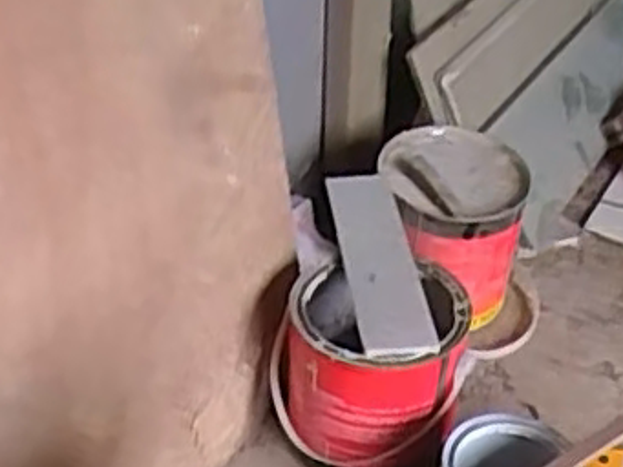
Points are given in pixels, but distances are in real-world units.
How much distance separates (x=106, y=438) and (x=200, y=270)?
15.6 centimetres

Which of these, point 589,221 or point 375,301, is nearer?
point 375,301

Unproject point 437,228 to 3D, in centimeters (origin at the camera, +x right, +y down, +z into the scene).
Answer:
(11.9, -0.4, 97.9)

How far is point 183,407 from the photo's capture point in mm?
849

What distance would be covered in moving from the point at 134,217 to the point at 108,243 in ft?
0.102

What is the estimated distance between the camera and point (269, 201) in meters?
0.899

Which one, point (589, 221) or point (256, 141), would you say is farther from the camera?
point (589, 221)

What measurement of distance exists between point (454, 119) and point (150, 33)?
469 millimetres

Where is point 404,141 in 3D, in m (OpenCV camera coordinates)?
(0.095, -0.093, 1.059)

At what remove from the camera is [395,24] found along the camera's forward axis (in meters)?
1.122

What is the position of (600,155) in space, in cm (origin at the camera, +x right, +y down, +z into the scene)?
(36.6, -9.8, 131.3)

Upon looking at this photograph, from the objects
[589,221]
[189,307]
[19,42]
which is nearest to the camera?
[19,42]

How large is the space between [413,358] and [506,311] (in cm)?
30.2

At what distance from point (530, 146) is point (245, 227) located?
18.97 inches

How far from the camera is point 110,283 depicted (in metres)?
0.739

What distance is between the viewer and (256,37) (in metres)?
0.836

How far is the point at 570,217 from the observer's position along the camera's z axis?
124.5cm

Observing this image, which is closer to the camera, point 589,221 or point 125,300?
point 125,300

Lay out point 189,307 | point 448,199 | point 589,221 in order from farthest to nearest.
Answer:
point 589,221, point 448,199, point 189,307

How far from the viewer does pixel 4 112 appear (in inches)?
24.41

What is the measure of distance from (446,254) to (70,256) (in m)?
0.413

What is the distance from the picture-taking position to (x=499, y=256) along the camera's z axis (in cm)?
100.0

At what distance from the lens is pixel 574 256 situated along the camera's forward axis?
1.183 meters
